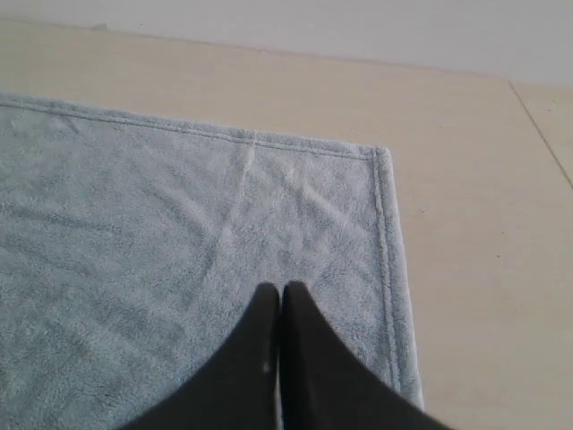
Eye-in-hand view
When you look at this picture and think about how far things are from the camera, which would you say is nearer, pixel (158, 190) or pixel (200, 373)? Pixel (200, 373)
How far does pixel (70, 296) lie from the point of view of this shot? 13.5 inches
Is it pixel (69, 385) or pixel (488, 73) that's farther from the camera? Pixel (488, 73)
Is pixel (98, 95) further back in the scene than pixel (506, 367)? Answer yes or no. Yes
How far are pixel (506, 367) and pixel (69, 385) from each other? 12.6 inches
